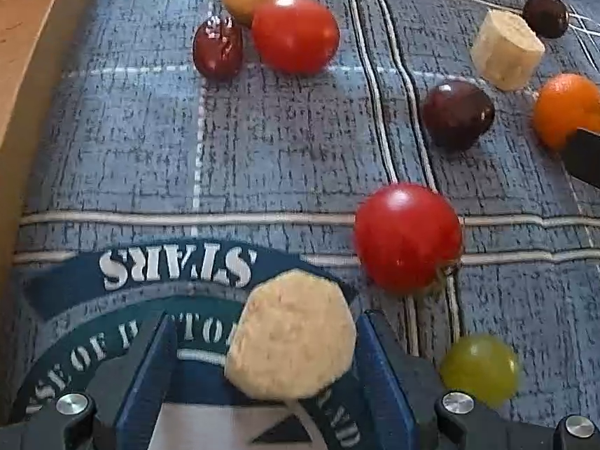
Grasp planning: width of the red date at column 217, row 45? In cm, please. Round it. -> 2 cm.
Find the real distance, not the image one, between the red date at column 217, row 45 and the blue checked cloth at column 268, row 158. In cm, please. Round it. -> 5 cm.
